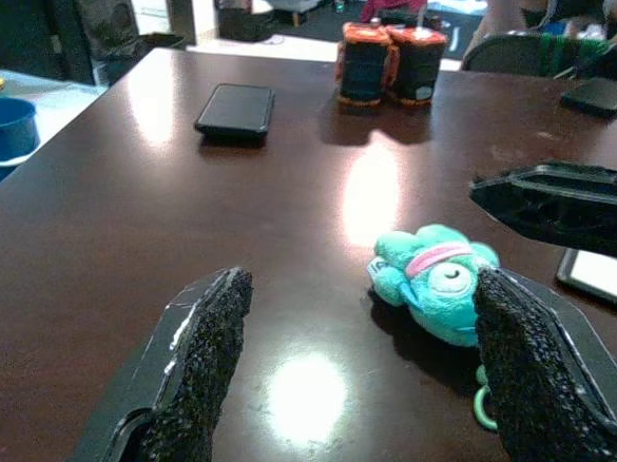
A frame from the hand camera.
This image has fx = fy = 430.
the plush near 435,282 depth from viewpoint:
23 cm
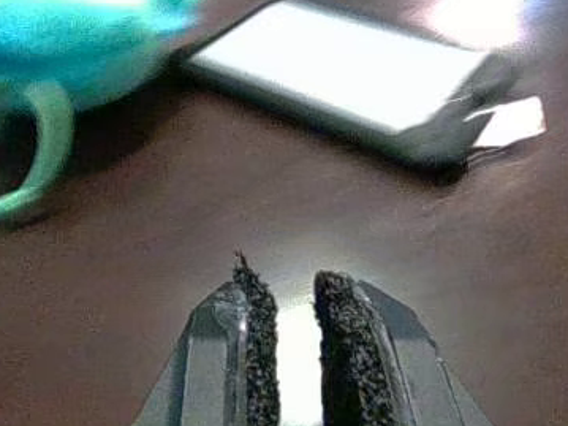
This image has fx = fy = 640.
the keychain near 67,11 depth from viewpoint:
17 cm
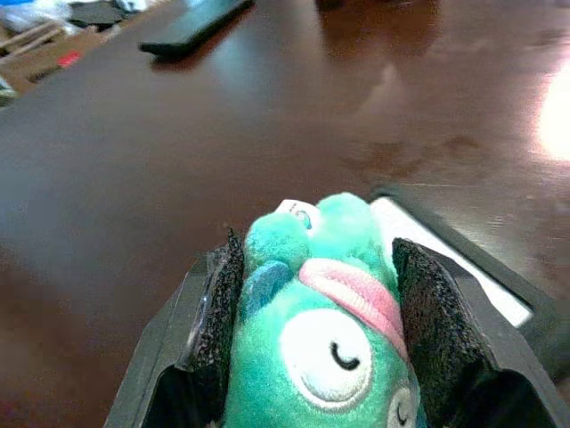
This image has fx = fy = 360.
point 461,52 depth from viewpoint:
24 cm
